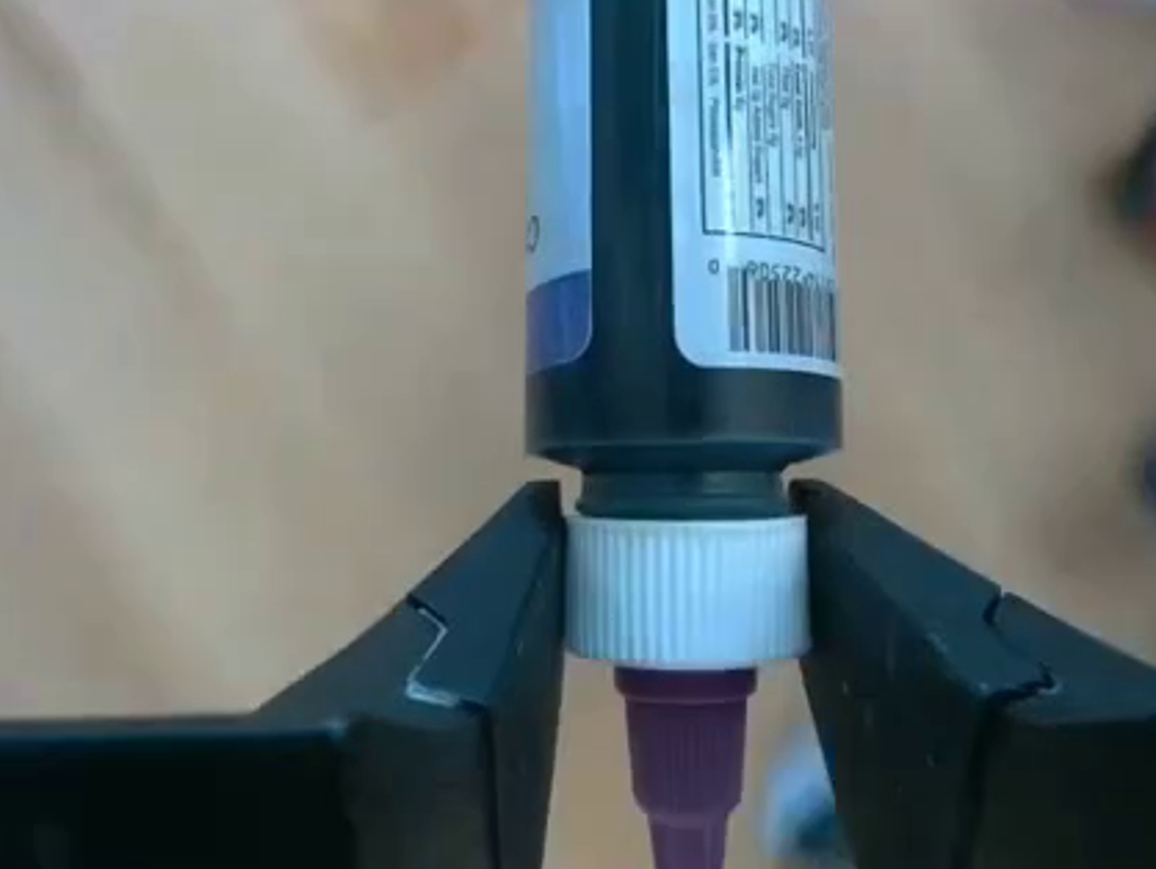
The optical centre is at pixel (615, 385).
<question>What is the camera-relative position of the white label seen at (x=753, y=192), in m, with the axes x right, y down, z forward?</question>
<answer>(0.014, -0.018, 0.087)</answer>
